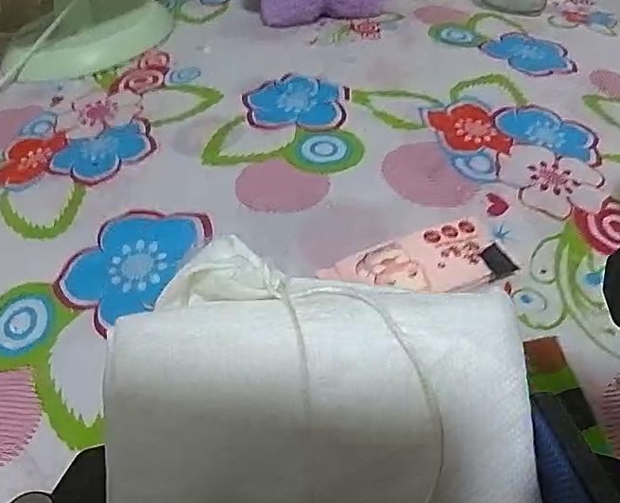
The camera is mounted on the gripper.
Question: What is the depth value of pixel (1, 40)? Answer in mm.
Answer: 545mm

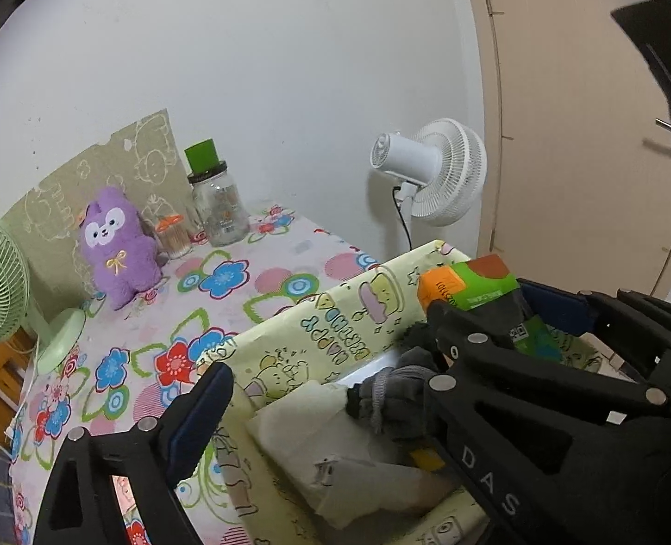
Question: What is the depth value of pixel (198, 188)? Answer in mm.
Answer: 421mm

